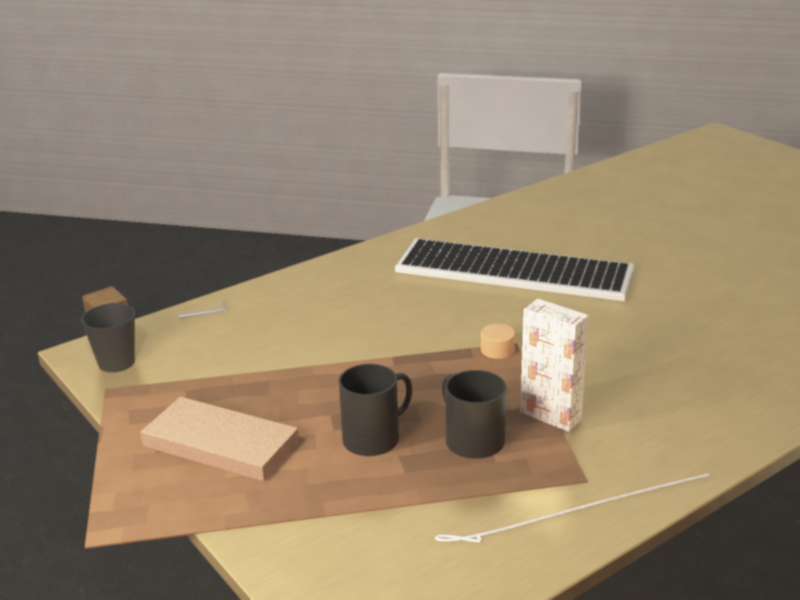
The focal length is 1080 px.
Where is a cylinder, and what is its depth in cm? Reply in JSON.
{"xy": [497, 341], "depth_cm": 176.2}
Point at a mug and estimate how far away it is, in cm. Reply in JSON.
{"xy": [371, 412], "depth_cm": 152.0}
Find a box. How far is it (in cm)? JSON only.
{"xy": [221, 438], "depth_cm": 155.9}
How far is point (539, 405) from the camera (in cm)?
161.2
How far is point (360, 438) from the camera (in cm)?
154.4
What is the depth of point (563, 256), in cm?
206.6
